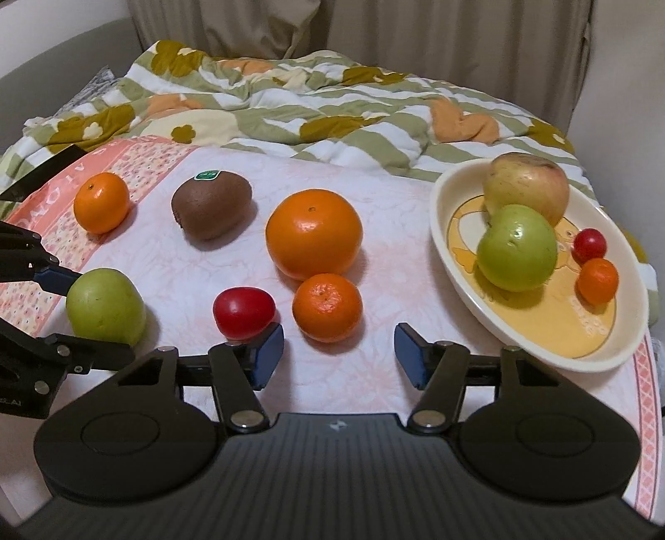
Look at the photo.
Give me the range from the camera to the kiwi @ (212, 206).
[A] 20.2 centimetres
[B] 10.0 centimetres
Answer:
A
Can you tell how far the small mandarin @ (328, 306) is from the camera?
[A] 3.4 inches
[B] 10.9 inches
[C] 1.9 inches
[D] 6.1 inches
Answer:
D
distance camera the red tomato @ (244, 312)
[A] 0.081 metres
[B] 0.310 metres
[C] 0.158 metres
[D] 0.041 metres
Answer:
C
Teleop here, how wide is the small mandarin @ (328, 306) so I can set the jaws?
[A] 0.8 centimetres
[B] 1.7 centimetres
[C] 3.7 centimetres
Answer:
C
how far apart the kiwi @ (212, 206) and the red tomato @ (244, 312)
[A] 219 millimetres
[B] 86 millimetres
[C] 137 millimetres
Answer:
B
